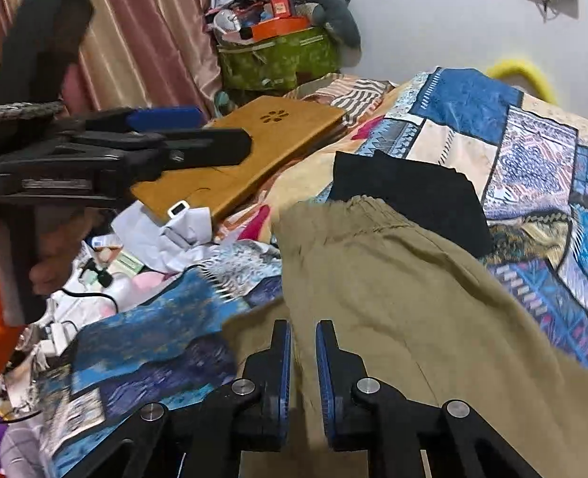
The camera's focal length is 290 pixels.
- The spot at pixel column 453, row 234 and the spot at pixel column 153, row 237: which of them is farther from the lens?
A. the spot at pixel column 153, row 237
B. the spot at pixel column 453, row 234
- A
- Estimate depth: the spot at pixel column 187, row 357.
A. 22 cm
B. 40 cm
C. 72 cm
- A
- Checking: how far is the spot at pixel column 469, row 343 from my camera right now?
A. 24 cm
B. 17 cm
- B
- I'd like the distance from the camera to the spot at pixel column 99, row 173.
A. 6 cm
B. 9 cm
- B
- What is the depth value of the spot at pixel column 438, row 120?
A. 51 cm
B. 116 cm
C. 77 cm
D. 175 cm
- A
